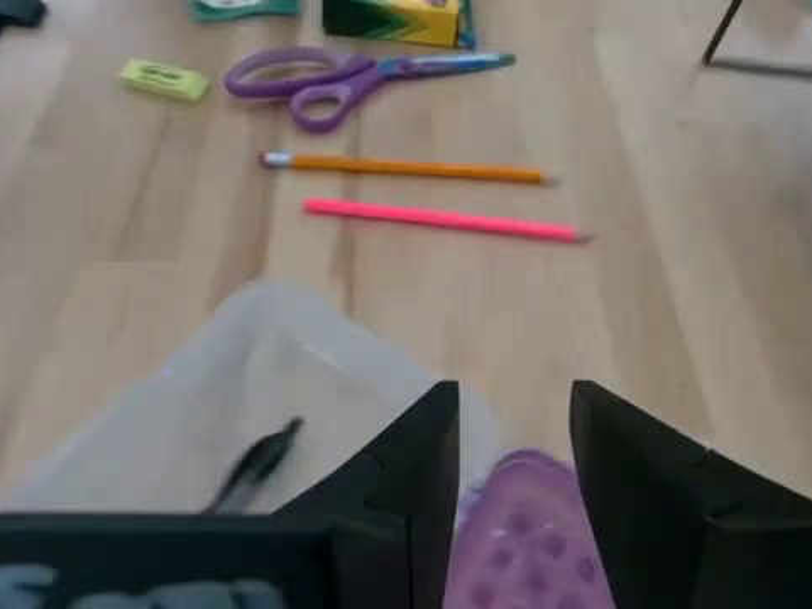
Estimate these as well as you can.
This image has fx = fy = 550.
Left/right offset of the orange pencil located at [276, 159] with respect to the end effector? Left by 12.1 centimetres
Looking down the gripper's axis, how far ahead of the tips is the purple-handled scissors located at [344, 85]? About 29.4 centimetres
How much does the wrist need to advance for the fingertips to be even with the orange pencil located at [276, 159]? About 23.9 centimetres
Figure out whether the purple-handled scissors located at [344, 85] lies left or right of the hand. Left
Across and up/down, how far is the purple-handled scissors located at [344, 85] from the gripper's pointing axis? Left by 8.9 centimetres; up by 6.6 centimetres
